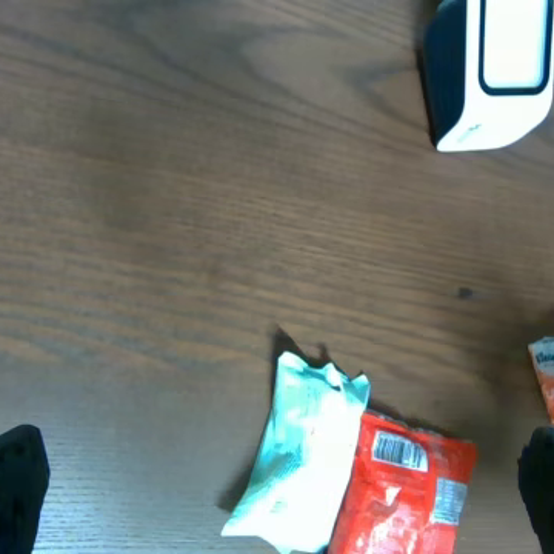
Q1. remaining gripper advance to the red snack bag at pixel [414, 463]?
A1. 197 mm.

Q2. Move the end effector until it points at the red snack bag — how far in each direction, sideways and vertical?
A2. 99 mm right and 211 mm down.

